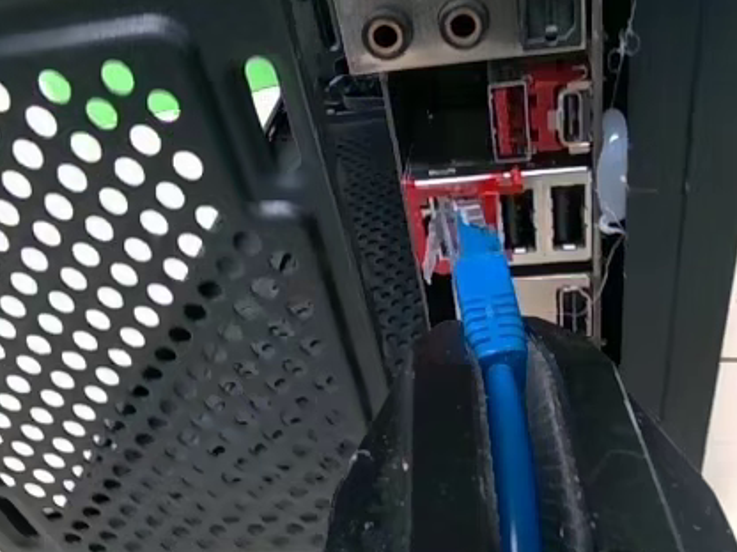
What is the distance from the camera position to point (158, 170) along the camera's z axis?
4.63 inches

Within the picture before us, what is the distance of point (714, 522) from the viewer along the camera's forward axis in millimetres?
59

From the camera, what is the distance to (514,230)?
123 millimetres

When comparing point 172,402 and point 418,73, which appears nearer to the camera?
point 418,73

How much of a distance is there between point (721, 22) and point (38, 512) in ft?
0.62

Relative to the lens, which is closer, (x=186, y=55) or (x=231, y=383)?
(x=186, y=55)

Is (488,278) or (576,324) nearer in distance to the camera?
(488,278)

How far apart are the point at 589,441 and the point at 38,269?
109 mm

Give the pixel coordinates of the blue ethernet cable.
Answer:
(512, 528)

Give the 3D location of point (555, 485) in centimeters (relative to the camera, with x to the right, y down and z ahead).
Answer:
(1.8, 2.0, 6.5)

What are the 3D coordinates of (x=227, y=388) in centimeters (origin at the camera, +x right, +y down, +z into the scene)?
(-2.9, 2.4, 15.0)

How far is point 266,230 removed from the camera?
0.403ft

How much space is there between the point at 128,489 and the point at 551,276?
0.382 ft

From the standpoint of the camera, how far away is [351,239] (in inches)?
4.90

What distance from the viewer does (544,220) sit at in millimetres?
120

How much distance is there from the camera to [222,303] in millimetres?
134

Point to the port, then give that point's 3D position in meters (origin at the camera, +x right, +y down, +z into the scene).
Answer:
(418, 204), at (0.009, -0.012, 0.120)

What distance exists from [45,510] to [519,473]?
15.6 cm

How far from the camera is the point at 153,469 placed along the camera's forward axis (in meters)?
0.17
